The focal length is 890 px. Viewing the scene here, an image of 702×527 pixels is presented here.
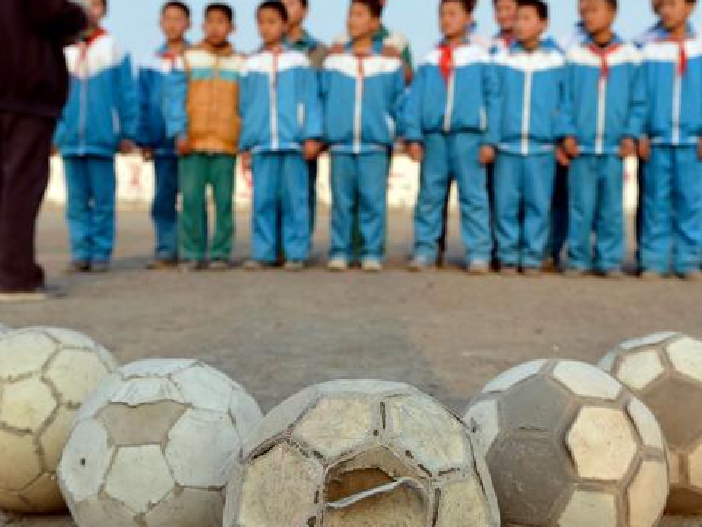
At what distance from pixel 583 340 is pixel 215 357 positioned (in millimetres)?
1989

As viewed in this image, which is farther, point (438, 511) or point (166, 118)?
point (166, 118)

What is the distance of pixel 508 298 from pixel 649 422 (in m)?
3.98

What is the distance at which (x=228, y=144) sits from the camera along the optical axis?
790 centimetres

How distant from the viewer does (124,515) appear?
2175 millimetres

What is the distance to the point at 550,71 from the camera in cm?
729

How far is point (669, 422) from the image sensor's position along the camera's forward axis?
2585 mm

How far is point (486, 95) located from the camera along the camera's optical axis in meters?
7.34

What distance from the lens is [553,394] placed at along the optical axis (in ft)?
7.49

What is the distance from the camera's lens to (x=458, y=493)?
1.77 m

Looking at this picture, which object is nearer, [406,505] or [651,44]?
[406,505]

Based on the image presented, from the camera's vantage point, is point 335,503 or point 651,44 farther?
point 651,44

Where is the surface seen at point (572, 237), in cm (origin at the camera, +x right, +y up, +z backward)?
(192, 22, -763)

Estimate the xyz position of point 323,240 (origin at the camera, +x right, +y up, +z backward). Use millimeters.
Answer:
(-366, 313, -12221)

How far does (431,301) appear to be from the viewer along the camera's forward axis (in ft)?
19.9

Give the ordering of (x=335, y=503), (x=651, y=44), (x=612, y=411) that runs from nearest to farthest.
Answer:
1. (x=335, y=503)
2. (x=612, y=411)
3. (x=651, y=44)

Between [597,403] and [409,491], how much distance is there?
28.7 inches

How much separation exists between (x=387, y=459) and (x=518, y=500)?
56 cm

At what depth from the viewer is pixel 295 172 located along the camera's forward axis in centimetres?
774

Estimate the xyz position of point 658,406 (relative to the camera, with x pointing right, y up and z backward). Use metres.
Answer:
(0.91, -0.42, -2.61)

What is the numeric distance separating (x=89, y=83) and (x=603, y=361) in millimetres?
5831

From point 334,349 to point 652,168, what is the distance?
4080 millimetres

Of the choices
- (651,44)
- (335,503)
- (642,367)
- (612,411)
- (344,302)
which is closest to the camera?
(335,503)
